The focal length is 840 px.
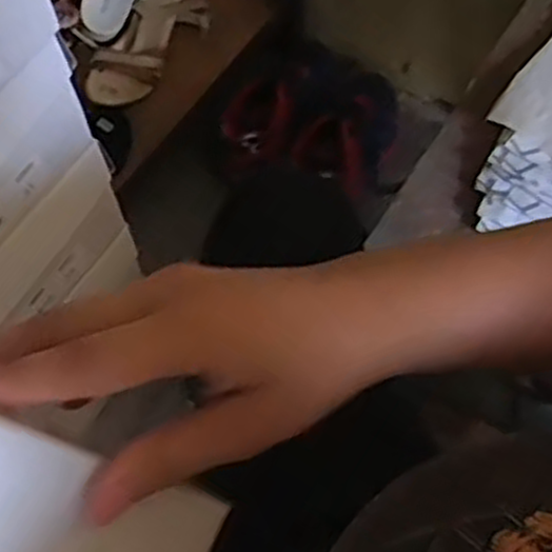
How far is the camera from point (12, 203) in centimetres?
46.2

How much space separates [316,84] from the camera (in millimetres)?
1222

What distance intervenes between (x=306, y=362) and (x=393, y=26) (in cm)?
101.9

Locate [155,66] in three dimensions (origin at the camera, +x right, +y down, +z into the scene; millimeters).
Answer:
(-162, -282, 1111)

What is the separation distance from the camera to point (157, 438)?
0.268 meters

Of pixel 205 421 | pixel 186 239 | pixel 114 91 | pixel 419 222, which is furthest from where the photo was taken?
pixel 186 239

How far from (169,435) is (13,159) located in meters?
0.237

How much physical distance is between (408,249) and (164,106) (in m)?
0.839

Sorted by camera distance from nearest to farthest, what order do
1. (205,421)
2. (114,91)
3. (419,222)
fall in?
(205,421)
(419,222)
(114,91)

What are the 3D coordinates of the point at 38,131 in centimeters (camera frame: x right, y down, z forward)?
(-13.3, -8.1, 46.2)

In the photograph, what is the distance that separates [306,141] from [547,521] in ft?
3.065

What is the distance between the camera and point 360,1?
1.194 meters

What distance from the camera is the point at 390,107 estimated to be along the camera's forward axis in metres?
1.241

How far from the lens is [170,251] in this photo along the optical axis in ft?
4.072

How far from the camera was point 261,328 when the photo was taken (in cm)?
28.1

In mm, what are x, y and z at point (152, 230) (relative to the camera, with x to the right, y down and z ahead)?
(-183, -68, 1234)

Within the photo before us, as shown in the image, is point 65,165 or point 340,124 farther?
point 340,124

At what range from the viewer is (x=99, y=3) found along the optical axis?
44.77 inches

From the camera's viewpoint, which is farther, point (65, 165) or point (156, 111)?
point (156, 111)

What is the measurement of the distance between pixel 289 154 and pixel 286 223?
0.490 meters

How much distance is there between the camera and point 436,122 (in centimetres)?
125.1

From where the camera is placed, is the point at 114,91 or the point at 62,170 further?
the point at 114,91

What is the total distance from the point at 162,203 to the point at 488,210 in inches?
24.72
